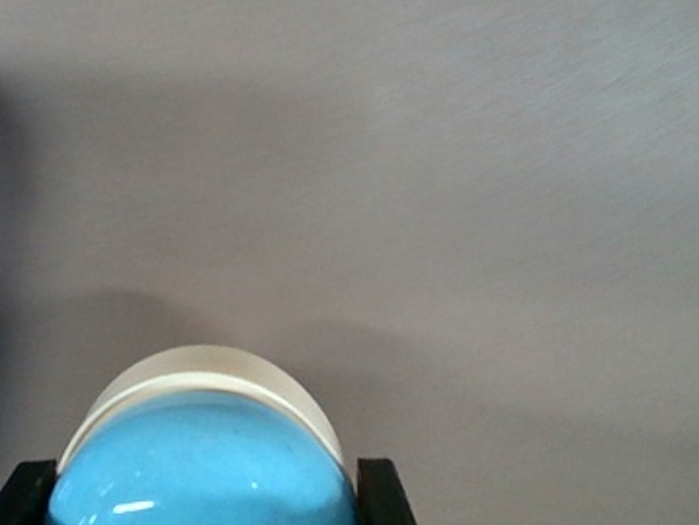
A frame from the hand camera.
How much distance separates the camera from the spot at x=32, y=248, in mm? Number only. 192
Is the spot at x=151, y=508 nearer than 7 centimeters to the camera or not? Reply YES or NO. NO
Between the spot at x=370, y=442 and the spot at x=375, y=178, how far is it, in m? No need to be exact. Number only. 0.07
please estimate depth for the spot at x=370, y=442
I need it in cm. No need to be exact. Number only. 21
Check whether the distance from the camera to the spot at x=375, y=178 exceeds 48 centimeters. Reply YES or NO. NO
